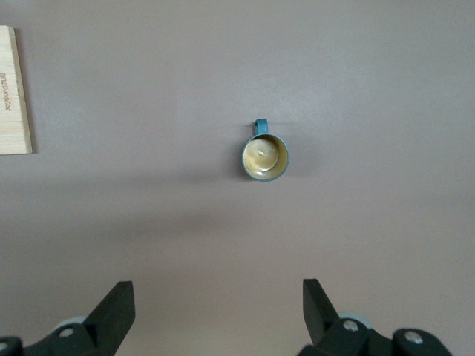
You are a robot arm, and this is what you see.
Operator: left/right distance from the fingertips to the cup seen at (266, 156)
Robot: 6.9 cm to the right
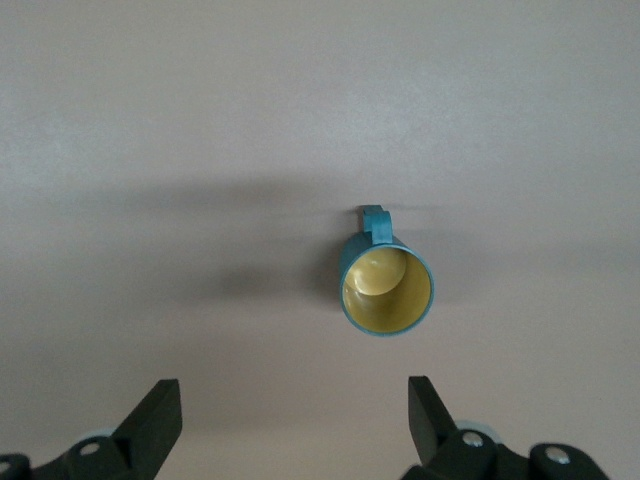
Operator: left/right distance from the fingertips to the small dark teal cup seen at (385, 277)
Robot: 8.2 cm to the right
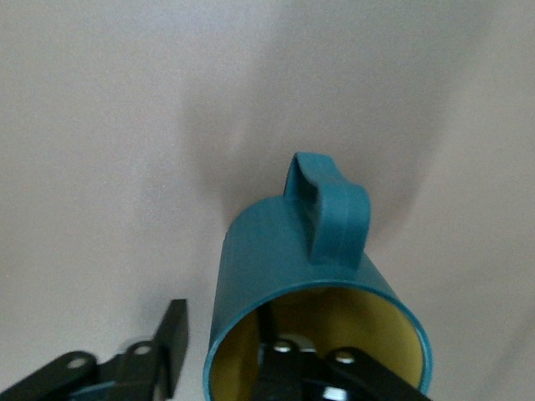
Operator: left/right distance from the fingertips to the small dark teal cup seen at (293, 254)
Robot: 2.7 cm to the right
